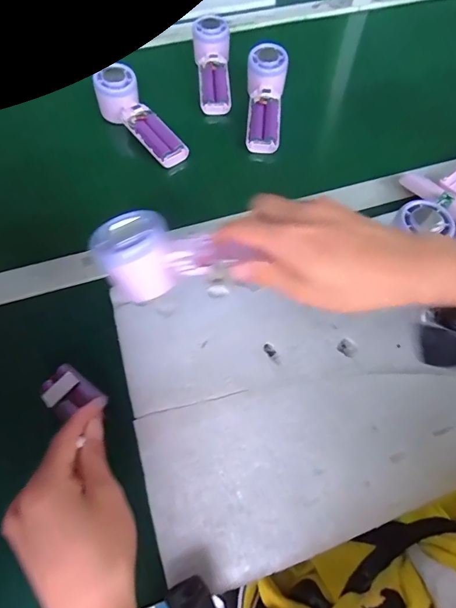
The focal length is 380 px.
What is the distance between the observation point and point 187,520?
302 mm

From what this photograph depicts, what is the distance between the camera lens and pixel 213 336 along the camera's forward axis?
37.0 centimetres

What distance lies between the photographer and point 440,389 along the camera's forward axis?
33.8cm

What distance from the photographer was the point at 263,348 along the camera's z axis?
14.57 inches

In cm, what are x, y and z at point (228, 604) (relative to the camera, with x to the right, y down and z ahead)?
(0.0, 35.2, 44.0)

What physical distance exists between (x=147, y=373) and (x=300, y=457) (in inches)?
6.15

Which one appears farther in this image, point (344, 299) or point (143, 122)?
point (143, 122)

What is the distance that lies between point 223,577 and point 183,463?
0.288 feet

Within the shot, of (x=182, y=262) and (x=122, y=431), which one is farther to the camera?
(x=122, y=431)

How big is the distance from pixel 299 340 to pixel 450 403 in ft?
0.467

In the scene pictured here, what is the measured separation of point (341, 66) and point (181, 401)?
760mm

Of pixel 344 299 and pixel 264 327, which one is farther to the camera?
pixel 264 327

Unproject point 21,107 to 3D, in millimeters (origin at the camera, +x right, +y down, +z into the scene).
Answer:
(-315, -300, 576)

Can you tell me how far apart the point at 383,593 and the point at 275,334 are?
21.8cm

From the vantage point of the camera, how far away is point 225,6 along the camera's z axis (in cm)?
67.9

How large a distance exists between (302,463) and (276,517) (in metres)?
0.047

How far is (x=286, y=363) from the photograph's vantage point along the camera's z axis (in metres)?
0.361

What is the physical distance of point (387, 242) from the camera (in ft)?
0.783

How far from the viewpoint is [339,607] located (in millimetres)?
322

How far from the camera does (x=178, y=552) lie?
0.293m

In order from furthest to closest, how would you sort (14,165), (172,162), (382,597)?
(14,165) > (172,162) > (382,597)

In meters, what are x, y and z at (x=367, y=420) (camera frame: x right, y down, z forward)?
(0.124, 0.103, 0.335)

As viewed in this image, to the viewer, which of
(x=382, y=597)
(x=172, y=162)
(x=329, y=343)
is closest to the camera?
(x=382, y=597)
